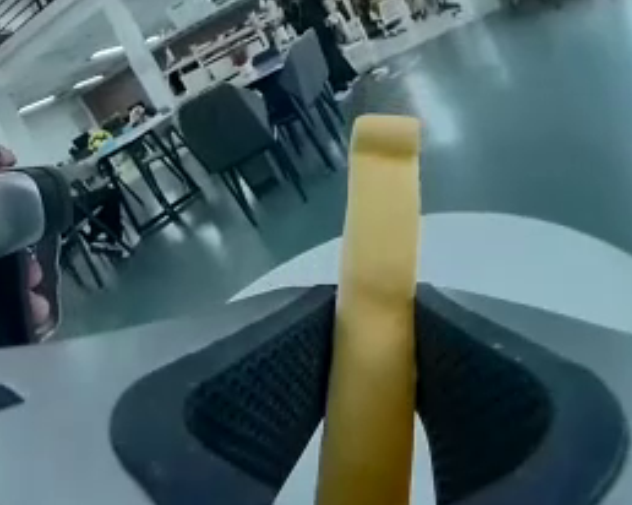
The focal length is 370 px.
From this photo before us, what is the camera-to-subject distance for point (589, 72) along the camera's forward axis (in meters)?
1.601

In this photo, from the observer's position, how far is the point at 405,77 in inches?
128.73

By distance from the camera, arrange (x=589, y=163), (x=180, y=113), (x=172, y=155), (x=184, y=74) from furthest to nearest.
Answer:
(x=184, y=74) → (x=172, y=155) → (x=180, y=113) → (x=589, y=163)

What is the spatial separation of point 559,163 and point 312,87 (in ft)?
5.054

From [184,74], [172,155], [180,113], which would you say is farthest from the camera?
[184,74]

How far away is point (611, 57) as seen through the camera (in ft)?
5.118

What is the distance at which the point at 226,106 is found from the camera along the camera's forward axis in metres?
1.706

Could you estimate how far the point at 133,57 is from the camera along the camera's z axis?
416.4 cm

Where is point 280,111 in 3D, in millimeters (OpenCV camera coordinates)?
(-240, -856, 2203)

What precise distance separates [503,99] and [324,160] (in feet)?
4.022

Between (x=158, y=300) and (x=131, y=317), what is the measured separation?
0.195 metres

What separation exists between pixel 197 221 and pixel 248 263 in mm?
980

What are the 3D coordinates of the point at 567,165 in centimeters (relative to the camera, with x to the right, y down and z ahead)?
(101.7, -28.7, 128.2)

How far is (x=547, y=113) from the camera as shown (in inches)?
62.23

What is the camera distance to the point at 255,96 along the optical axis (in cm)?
181.4

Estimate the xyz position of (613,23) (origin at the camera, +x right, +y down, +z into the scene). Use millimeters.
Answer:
(2187, -1487, 1792)

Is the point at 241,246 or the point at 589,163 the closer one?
the point at 589,163

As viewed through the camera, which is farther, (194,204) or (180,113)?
(194,204)

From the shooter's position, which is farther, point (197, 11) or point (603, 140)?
point (197, 11)

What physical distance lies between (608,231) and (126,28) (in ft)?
17.413

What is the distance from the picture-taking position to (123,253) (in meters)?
2.963

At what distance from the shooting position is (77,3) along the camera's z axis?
147.98 inches

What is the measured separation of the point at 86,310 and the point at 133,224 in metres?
0.771
